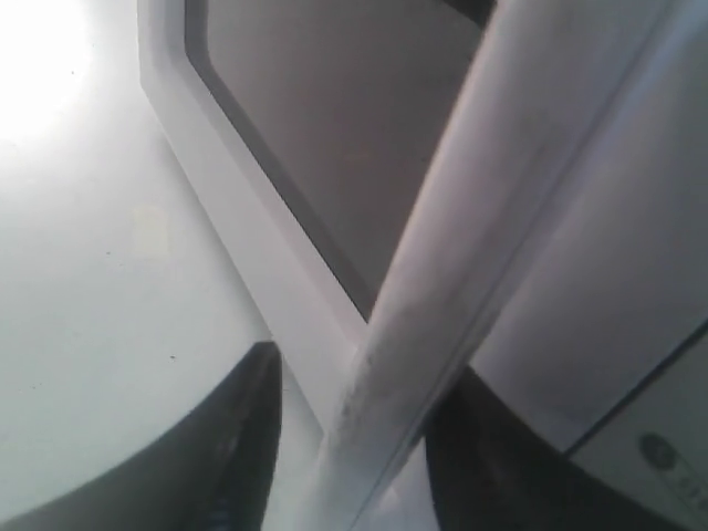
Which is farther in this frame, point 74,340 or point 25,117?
point 25,117

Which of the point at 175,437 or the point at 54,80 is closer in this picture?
the point at 175,437

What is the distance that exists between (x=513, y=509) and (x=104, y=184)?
0.782 ft

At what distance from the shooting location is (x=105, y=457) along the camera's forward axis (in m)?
0.17

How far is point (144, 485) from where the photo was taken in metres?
0.07

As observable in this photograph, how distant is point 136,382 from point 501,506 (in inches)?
6.01

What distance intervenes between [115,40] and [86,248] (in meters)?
0.19

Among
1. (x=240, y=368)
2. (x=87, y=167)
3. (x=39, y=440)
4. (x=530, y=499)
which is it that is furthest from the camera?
(x=87, y=167)

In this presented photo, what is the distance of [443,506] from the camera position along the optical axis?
0.324 feet

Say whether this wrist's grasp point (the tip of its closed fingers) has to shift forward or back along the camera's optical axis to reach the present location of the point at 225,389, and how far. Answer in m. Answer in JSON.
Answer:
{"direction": "back", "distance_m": 0.027}

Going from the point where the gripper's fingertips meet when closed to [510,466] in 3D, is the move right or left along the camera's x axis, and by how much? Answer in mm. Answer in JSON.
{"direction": "right", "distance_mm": 22}

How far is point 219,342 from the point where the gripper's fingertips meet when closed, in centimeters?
9.8

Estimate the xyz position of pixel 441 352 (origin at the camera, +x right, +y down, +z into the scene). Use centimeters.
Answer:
(1.5, 1.8, 8.9)

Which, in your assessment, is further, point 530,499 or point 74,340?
point 74,340

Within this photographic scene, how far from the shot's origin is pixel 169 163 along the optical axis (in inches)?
10.82

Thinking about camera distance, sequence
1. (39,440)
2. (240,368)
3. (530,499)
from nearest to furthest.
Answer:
(530,499)
(240,368)
(39,440)

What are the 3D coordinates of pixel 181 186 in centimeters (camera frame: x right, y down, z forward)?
(-8.2, -2.8, 26.3)

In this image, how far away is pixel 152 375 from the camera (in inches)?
7.50

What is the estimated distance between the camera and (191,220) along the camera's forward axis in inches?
9.73

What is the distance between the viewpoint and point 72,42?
342 millimetres

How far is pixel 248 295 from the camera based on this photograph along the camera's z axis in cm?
22.2

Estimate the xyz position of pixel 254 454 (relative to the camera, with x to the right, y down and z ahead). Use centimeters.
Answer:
(-1.7, 3.6, 9.4)

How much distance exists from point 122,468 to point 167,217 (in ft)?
0.62

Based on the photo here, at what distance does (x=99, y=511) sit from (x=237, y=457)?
2.4 cm

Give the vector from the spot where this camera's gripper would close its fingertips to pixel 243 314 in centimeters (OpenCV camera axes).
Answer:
(-4.2, -0.4, 9.6)

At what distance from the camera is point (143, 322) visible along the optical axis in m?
0.20

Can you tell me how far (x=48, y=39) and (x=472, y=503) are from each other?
367 millimetres
